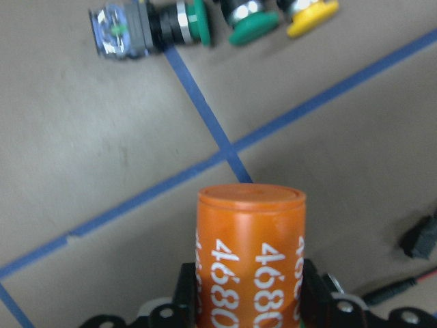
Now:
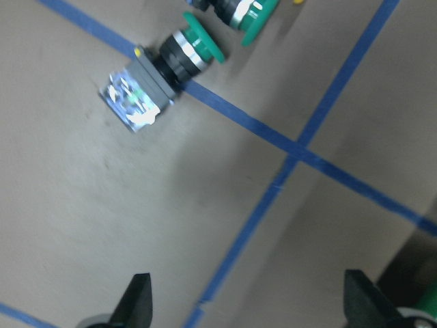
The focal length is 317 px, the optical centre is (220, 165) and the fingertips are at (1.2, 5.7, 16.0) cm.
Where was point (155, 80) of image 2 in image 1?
[142, 26]
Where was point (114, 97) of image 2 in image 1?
[100, 21]
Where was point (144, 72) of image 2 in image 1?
[137, 15]
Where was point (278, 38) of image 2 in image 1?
[261, 56]
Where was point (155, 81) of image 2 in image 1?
[142, 27]
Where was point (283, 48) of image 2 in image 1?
[262, 67]
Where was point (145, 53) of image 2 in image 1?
[146, 3]
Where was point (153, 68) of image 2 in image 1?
[146, 17]
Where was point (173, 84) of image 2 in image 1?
[155, 38]
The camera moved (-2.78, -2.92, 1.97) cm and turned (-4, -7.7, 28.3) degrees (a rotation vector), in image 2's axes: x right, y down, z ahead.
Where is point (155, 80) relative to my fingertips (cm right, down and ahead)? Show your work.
Same point in image 1: (142, 26)
Lens distortion: small
Without the rotation = (142, 26) rotated by (4, 7.7, -28.3) degrees = (122, 49)
Shift in x = 122 − 155 = -33 px
Pixels from centre = 122 − 220 = -98 px
Depth = (focal length × move right − pixels from centre × move ahead) ÷ shift = (317 × (-2.78) − (-98) × 1.97) ÷ (-33) = (-881.26 − (-193.06)) ÷ (-33) = -688.2 ÷ (-33) = 20.9 cm
Right of the camera = (x − centre x) × depth ÷ focal length = (155 − 220) × 20.9 ÷ 317 = -4.3 cm
Down from the camera = (y − centre y) × depth ÷ focal length = (80 − 165) × 20.9 ÷ 317 = -5.6 cm
Offset = (right, down, depth) − fingertips = (-4.3, -5.6, 20.9) − (1.2, 5.7, 16.0) = (-5.5, -11.3, 4.9) cm
Between the fingers? no
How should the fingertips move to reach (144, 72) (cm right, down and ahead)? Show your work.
Same point in image 1: (137, 15)
Lens distortion: small
Without the rotation = (137, 15) rotated by (4, 7.7, -28.3) degrees = (113, 42)
Shift in x = 113 − 144 = -31 px
Pixels from centre = 113 − 220 = -107 px
Depth = (focal length × move right − pixels from centre × move ahead) ÷ shift = (317 × (-2.78) − (-107) × 1.97) ÷ (-31) = (-881.26 − (-210.79)) ÷ (-31) = -670.47 ÷ (-31) = 21.6 cm
Right of the camera = (x − centre x) × depth ÷ focal length = (144 − 220) × 21.6 ÷ 317 = -5.2 cm
Down from the camera = (y − centre y) × depth ÷ focal length = (72 − 165) × 21.6 ÷ 317 = -6.3 cm
Offset = (right, down, depth) − fingertips = (-5.2, -6.3, 21.6) − (1.2, 5.7, 16.0) = (-6.4, -12.0, 5.6) cm
Between the fingers? no
